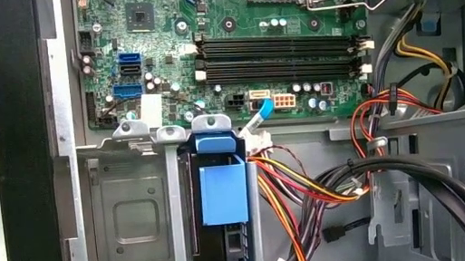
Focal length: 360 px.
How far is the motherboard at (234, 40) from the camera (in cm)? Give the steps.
Real size ≈ 23.5 cm
Opposite edges: (78, 45), (364, 36)
Size in pixels = sqrt((364 - 78)^2 + (45 - 36)^2) = 286 px
Depth = focal length * real size / size in pixels = 360 * 23.5 / 286 = 29.6 cm
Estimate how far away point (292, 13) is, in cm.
30.7
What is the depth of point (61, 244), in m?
0.136
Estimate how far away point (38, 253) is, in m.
0.134
